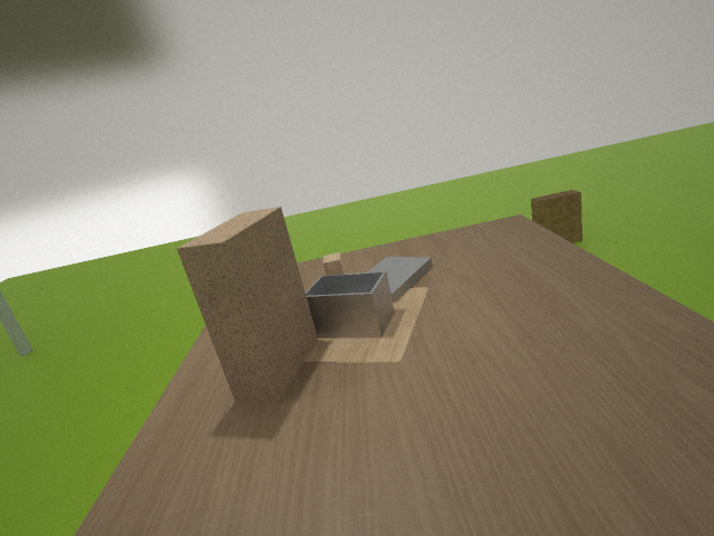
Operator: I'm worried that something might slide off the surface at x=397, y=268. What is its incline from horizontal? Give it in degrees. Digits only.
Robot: 0
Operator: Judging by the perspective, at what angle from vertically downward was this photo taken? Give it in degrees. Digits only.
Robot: 70
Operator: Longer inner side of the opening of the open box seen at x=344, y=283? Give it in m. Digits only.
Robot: 0.128
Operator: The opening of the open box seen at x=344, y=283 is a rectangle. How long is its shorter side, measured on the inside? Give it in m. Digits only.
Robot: 0.084
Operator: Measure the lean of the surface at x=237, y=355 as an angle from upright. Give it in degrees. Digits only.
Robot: 0
